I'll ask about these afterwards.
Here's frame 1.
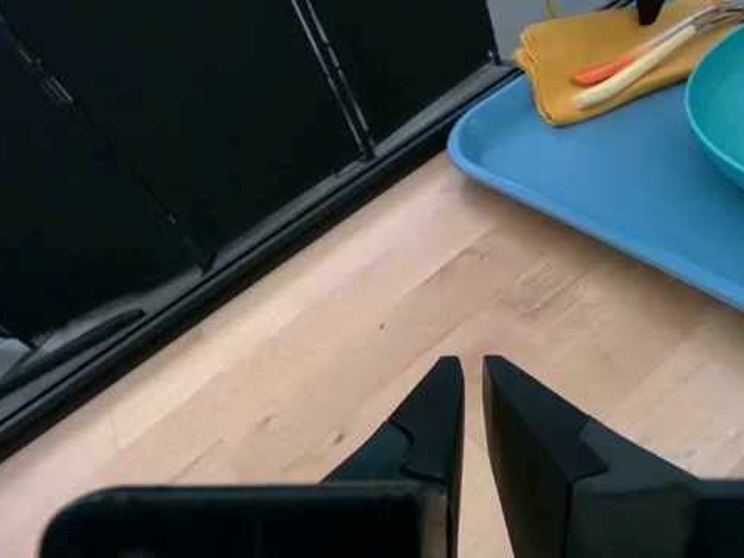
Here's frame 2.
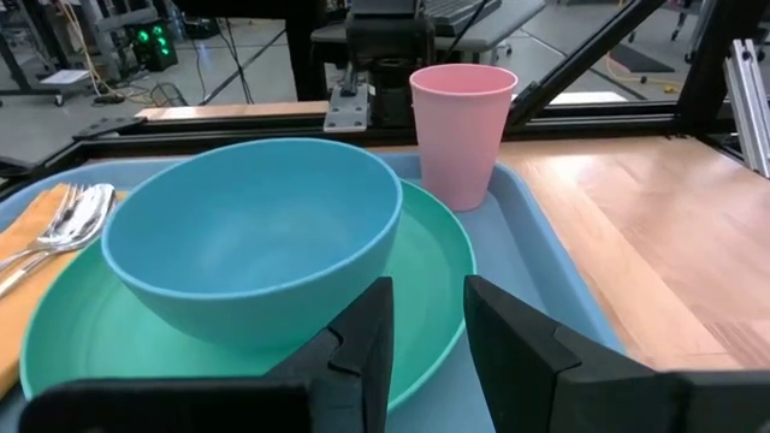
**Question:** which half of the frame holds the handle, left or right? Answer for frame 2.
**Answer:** Left.

